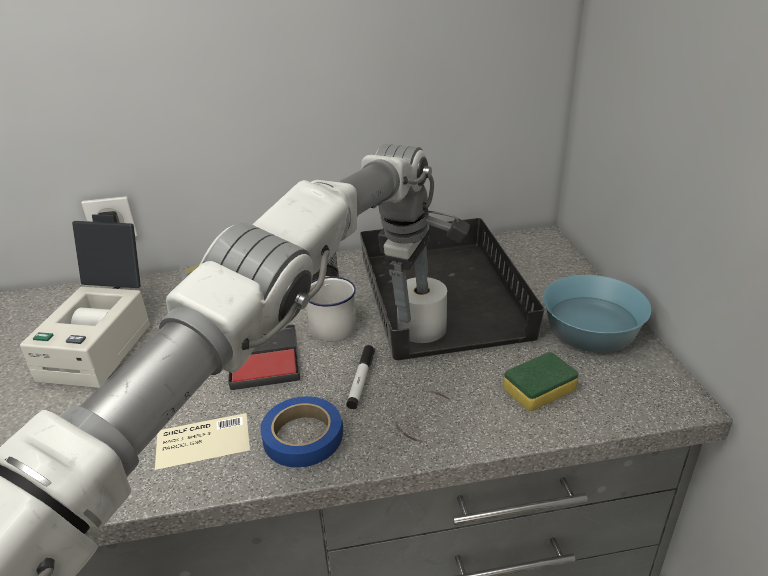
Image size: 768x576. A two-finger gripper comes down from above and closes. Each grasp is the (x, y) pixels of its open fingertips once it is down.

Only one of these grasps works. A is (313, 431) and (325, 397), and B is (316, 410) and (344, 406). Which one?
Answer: A

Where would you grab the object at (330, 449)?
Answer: [[320, 431], [349, 425]]

